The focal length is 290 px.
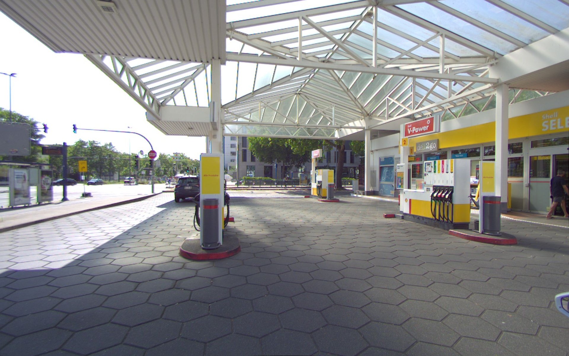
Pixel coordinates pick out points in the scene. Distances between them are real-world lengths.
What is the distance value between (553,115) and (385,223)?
725 cm

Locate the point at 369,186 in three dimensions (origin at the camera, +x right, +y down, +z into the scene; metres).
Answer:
(6.61, 0.50, 23.41)

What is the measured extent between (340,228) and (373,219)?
6.30 feet

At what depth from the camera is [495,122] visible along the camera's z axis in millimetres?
11490

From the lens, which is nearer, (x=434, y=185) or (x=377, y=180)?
(x=434, y=185)

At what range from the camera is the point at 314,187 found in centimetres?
2000

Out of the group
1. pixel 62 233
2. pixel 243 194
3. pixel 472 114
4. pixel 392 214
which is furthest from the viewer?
pixel 243 194

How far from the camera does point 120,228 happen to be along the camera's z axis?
306 inches

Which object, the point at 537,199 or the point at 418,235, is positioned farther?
the point at 537,199

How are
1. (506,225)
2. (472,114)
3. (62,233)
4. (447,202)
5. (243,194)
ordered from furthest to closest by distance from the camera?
(243,194)
(472,114)
(506,225)
(447,202)
(62,233)

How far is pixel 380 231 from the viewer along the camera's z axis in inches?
300

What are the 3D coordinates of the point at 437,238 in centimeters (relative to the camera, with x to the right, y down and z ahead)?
(362, 135, 699)

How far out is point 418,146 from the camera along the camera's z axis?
1702 cm

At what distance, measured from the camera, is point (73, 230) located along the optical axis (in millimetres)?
7407

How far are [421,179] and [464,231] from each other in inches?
89.5

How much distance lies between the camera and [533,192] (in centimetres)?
1105

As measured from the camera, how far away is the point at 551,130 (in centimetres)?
1040

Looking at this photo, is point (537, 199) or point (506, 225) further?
point (537, 199)

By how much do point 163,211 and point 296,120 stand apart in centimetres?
1235

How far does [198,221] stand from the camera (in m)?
5.76

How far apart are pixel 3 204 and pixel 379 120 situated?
22.8 meters

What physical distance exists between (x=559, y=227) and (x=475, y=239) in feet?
12.4

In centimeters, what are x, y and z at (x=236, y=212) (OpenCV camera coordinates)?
(-187, 117, 1096)
